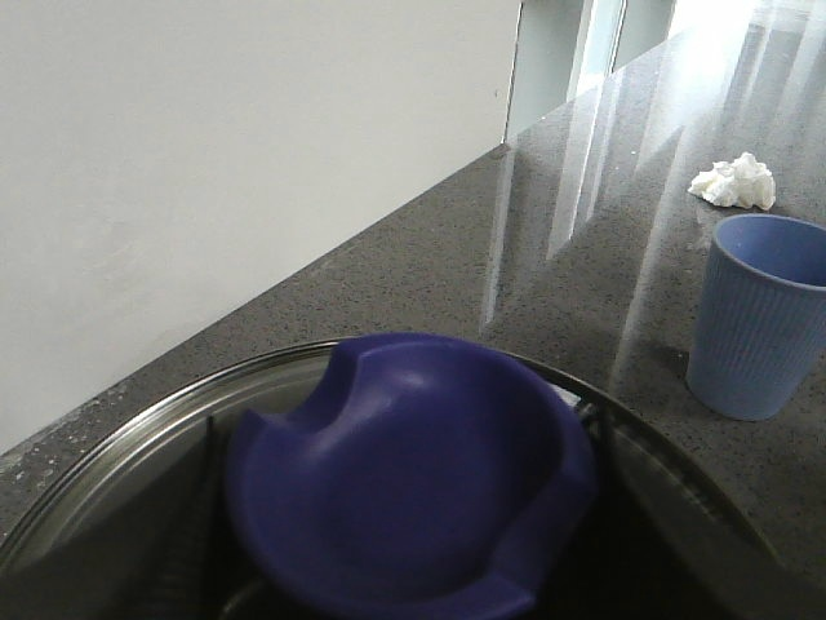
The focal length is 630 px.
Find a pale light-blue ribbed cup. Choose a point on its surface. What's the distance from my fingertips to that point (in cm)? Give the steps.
Where the fingertips would meet: at (411, 465), depth ≈ 11.6 cm
Pale light-blue ribbed cup: at (762, 319), depth ≈ 34.5 cm
Ahead = object depth − fingertip depth = 34.5 − 11.6 = 22.9 cm
Right of the fingertips ≈ 18.7 cm
Down from the fingertips ≈ -1.4 cm
Distance = √(ahead² + right² + down²) = √(22.9² + 18.7² + (-1.4)²) = 29.6 cm
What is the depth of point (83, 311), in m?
0.340
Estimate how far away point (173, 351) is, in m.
0.402
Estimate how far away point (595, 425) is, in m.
0.174
